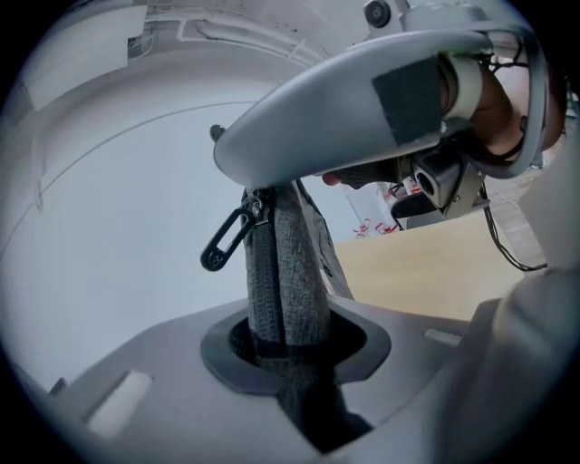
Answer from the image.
**Tell me by how much the point at (343, 216) is farther from the camera than the point at (191, 182). Tell me briefly.**
The point at (343, 216) is 722mm farther back.

**Which lies at the greater depth: the point at (378, 196) or the point at (199, 152)? Tell me briefly.**
The farther one is the point at (378, 196).

**Could you work out the distance between the point at (196, 199) and the point at (378, 196)? Tell me briefly.**
That's roughly 1599mm.

**Depth reading at the point at (407, 201)? Tell me briefly.**
It's about 641mm away.

**Does the gap between the lens and the point at (191, 173) exceed 1500mm? Reply YES or NO.**
NO

**Let me know the depth of the point at (196, 199). Tell me briefly.**
Approximately 632mm.

